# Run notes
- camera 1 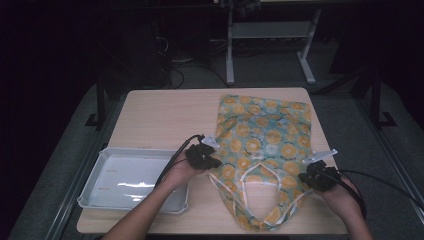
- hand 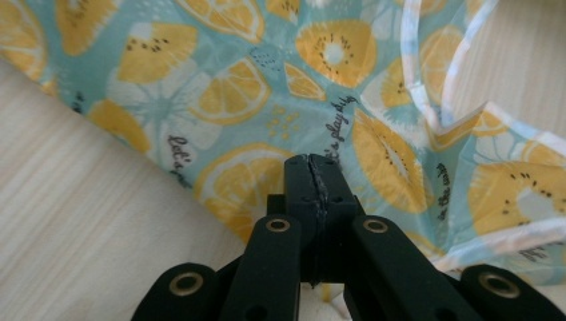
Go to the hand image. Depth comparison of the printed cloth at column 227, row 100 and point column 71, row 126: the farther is point column 71, row 126.
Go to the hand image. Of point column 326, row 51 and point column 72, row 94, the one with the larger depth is point column 326, row 51.
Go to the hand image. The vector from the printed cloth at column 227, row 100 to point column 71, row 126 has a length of three inches.
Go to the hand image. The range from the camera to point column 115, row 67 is four inches.
